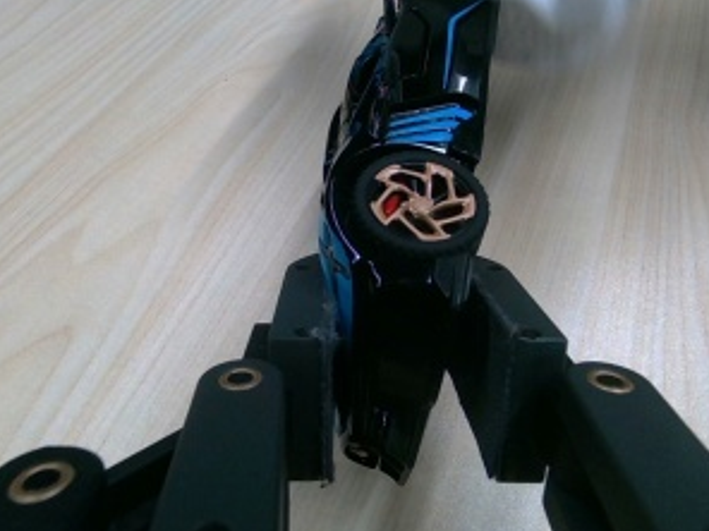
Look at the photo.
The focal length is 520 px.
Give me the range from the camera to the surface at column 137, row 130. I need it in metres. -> Maybe 0.191 metres.
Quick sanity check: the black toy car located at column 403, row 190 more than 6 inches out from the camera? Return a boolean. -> false
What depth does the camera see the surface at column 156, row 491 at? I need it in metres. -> About 0.064 metres from the camera.
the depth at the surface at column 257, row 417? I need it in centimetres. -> About 6.3 centimetres from the camera.
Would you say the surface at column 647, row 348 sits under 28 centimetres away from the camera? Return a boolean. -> true
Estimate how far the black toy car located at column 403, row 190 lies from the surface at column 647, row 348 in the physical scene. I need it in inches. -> I get 4.0 inches.
